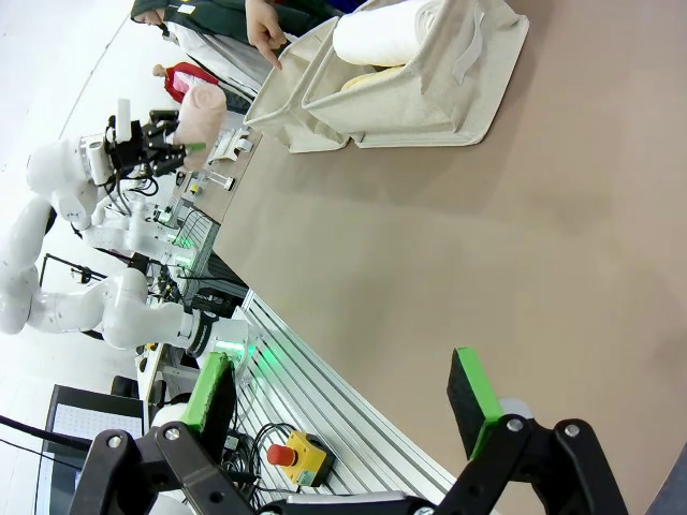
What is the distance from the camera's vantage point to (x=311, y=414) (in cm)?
72.6

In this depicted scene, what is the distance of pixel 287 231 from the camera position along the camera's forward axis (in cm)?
75.5

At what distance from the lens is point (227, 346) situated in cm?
100.5

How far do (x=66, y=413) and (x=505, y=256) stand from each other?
1.404 meters

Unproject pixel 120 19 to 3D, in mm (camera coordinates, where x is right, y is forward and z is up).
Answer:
(-2616, 3261, 2869)

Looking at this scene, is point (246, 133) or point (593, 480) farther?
point (246, 133)

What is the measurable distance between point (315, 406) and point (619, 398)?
608mm

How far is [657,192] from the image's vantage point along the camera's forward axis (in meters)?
0.227

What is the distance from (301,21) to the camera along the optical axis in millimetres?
1499

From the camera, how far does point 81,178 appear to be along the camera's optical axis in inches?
22.08

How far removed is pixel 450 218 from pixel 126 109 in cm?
51.8

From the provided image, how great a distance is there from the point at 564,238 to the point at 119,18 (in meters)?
4.980

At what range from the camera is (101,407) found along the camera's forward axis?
3.711 ft

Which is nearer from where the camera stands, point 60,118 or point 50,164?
point 50,164

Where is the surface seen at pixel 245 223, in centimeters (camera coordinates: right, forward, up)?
(-26.8, 100.6, 11.3)

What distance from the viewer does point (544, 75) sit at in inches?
13.92

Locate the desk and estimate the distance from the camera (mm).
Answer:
(450, 236), 400 mm

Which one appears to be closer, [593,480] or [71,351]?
[593,480]
